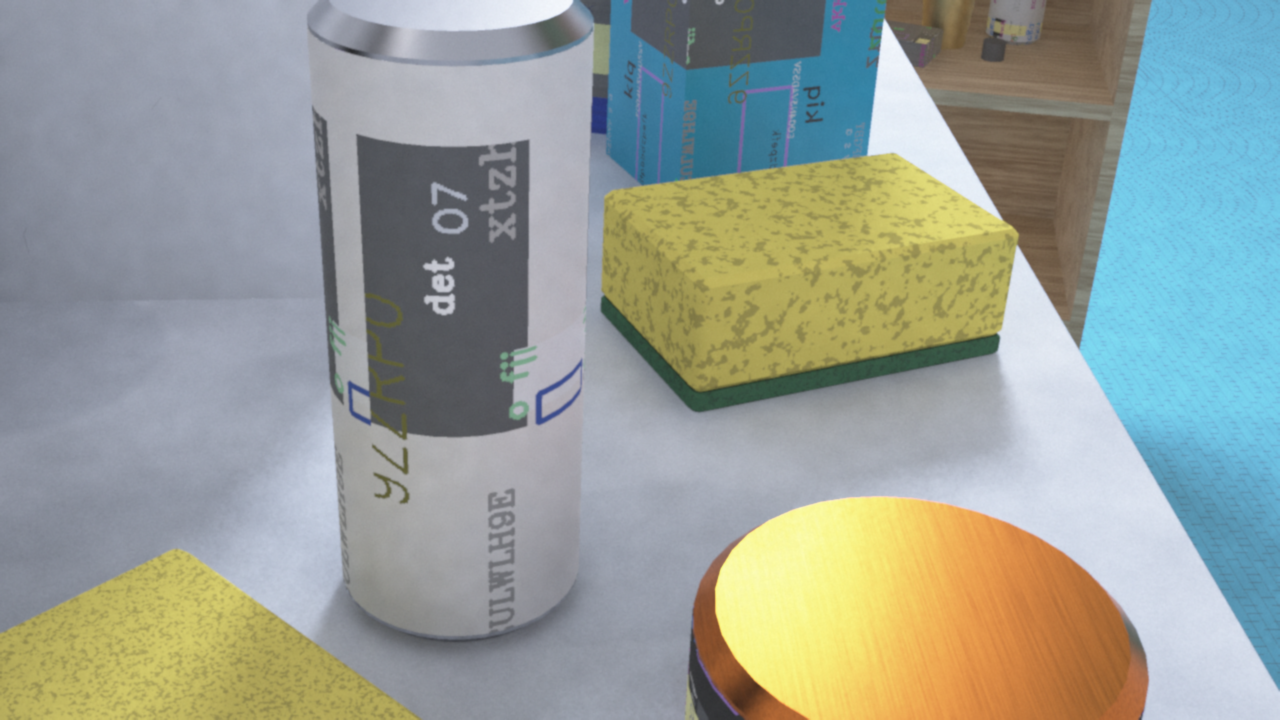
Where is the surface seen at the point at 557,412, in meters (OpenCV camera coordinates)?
(-0.017, 0.011, 0.306)

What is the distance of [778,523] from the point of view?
30.8 centimetres

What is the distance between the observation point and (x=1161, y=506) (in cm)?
38.3

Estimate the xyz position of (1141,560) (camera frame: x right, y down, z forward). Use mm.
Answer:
(120, 48, 362)

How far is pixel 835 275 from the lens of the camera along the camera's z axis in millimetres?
410

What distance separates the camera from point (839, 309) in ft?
1.367

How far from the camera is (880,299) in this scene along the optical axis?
16.58 inches

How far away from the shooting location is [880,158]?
477mm

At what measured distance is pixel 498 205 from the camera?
0.900 ft

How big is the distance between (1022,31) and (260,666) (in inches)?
65.44

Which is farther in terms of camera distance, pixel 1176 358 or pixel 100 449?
pixel 1176 358

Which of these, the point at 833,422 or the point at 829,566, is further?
the point at 833,422

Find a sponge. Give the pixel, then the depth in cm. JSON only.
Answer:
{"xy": [802, 277], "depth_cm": 40.6}

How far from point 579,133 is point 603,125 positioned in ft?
1.047

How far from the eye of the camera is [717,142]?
52.2 cm

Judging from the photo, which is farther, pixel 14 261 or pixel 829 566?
pixel 14 261

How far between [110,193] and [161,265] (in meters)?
0.026

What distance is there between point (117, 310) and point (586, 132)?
0.222 m
